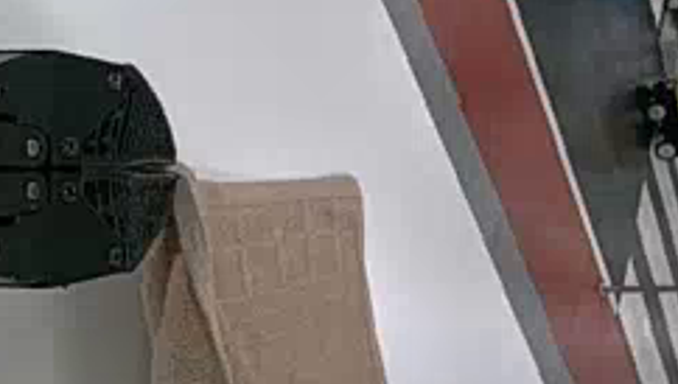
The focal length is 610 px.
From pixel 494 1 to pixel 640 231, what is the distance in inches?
98.64

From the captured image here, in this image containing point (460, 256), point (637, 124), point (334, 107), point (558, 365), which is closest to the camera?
point (334, 107)

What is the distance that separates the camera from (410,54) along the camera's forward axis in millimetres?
2145

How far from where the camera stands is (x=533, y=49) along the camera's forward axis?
3116 mm

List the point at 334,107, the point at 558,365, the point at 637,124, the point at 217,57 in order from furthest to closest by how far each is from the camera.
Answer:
the point at 637,124, the point at 558,365, the point at 334,107, the point at 217,57

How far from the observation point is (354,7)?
48.4 cm

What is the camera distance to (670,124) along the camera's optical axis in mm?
5127

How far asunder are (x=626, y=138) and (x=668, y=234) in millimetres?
1310

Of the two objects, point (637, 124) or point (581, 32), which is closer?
point (581, 32)

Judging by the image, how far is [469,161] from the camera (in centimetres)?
241.2

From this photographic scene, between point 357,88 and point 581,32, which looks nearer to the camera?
point 357,88

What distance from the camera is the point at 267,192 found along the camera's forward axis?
0.38 m

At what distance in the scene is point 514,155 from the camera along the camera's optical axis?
2767mm

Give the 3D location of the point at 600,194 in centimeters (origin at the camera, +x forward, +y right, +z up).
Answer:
(375.8, 166.9, -1.8)

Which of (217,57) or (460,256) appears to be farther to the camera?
(460,256)

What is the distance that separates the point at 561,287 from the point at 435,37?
1.51m

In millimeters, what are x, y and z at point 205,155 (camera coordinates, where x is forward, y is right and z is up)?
(362, -77, 22)

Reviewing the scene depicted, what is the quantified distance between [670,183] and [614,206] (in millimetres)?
2057

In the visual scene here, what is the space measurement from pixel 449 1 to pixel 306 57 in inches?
85.38

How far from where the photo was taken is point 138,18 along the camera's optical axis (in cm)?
33.5

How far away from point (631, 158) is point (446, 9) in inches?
109.46

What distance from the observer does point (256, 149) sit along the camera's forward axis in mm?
392

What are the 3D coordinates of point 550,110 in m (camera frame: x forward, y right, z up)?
(3.209, 1.149, 0.441)
